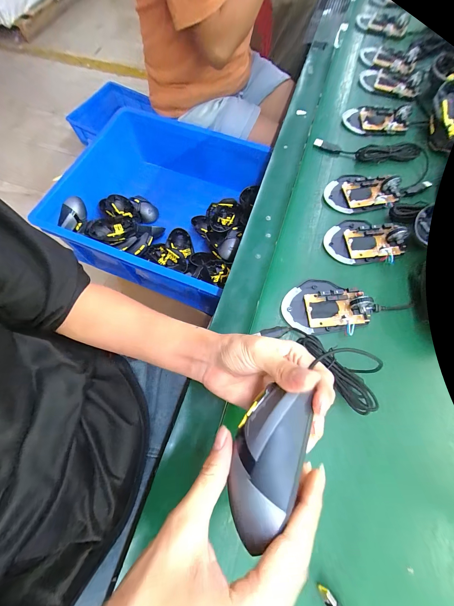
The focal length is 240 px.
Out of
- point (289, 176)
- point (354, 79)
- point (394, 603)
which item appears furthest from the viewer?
point (354, 79)

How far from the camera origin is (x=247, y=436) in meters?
0.169

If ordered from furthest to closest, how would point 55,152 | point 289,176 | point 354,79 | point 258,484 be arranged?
point 55,152 → point 354,79 → point 289,176 → point 258,484

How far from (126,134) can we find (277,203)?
0.674 meters

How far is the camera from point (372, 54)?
0.479m

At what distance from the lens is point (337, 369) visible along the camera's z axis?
0.270 meters

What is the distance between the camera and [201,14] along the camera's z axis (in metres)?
0.452

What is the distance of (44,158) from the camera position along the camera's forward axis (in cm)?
146.7

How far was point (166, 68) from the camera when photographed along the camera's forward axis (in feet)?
2.100

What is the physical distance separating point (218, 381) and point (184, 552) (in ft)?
0.387

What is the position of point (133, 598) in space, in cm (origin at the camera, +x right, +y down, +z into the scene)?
(-5.0, 15.8, 12.8)

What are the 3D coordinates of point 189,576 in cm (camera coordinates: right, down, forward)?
(-2.0, 14.6, 12.8)

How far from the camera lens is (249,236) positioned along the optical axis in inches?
13.85

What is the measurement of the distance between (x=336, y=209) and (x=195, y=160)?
22.19 inches

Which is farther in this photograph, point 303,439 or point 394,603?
point 394,603

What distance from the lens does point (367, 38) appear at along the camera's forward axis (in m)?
0.505

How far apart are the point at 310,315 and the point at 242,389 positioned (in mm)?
136

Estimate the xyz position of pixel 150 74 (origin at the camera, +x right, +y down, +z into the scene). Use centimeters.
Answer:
(-20.8, -62.1, 65.2)

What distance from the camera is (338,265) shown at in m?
0.339

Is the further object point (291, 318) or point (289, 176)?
point (289, 176)

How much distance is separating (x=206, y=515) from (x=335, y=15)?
3.008ft

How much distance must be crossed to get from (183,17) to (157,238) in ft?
1.472

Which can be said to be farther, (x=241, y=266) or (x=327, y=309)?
(x=241, y=266)
